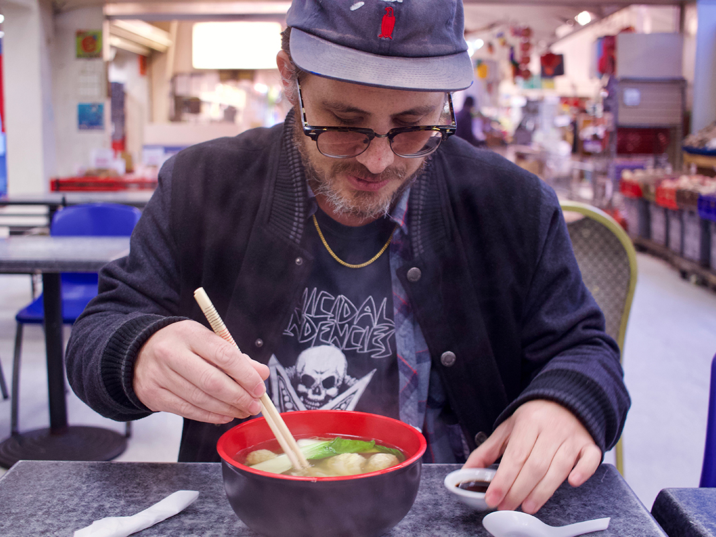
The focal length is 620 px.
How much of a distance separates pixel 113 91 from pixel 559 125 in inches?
389

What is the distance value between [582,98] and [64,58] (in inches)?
499

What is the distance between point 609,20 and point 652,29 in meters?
1.21

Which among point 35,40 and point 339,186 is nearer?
point 339,186

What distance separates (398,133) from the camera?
0.99 meters

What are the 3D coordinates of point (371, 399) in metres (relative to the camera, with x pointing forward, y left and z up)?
(1.17, -0.03, -0.25)

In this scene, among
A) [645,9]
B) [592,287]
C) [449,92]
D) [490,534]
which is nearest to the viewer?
[490,534]

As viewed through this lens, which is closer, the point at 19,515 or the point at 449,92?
the point at 19,515

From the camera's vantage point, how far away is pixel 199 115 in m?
12.1

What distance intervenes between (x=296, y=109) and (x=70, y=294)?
2.47 meters

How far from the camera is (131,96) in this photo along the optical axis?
11.8 meters

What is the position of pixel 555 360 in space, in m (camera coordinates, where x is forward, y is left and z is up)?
(1.00, -0.32, -0.15)

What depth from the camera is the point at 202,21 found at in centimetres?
767

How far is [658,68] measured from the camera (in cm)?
744

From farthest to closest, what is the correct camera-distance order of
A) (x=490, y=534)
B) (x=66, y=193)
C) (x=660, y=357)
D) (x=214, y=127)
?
1. (x=214, y=127)
2. (x=66, y=193)
3. (x=660, y=357)
4. (x=490, y=534)

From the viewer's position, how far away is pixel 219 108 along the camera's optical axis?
12.8 meters

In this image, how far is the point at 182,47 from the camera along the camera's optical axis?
31.9ft

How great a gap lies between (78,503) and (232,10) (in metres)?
7.52

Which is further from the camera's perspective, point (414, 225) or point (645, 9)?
point (645, 9)

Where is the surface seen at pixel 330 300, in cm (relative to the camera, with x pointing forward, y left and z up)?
(116, 5, -6)

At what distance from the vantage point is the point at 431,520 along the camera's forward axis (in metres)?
0.74

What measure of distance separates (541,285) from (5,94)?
7.38m

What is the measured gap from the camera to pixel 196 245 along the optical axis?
1194 mm
